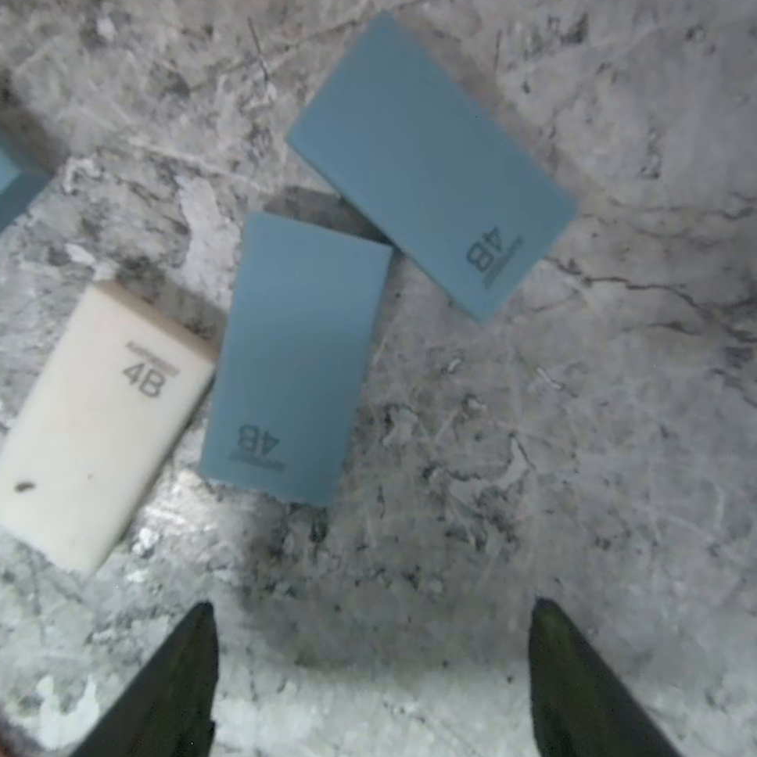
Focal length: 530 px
Input: real length of the white eraser? Tell me briefly.
Output: Roughly 0.045 metres.
Input: How much jaw opening does the white eraser require? Tell me briefly.
Output: Close to 0.025 metres.
